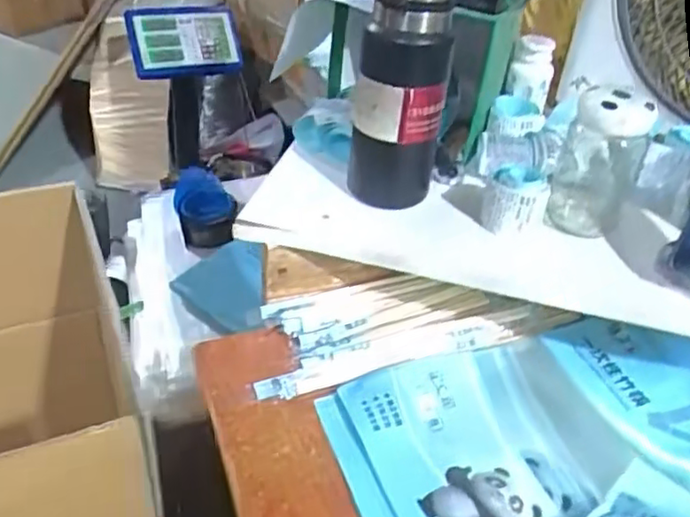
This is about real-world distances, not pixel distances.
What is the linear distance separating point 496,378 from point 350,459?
170 mm

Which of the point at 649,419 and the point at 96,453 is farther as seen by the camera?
the point at 649,419

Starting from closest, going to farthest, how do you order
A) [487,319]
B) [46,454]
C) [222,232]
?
[46,454] < [487,319] < [222,232]

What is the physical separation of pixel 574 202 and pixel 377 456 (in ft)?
1.040

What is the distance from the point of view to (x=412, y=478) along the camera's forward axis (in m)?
0.537

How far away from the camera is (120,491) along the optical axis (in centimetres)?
47.3

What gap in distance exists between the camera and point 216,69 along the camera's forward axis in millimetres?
1441

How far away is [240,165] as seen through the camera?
1460mm

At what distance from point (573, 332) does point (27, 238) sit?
596mm

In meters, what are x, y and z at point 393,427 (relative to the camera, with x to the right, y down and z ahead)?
(0.041, 0.144, 0.572)

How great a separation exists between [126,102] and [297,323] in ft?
3.788

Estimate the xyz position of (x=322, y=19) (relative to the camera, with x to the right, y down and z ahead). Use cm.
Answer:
(-2.3, -25.2, 69.8)

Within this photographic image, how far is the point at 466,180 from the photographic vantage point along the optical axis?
0.694 metres

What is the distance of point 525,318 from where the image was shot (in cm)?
68.4

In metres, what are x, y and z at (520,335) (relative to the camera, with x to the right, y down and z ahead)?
(0.175, 0.078, 0.673)

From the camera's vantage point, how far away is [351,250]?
0.612 meters

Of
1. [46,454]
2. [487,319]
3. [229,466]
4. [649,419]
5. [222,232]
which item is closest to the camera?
[46,454]

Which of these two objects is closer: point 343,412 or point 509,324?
point 343,412

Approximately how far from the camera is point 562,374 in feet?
2.119

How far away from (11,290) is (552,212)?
1.980 feet

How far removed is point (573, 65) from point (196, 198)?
583mm

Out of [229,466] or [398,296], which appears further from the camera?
[398,296]

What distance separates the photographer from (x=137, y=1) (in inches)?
58.78
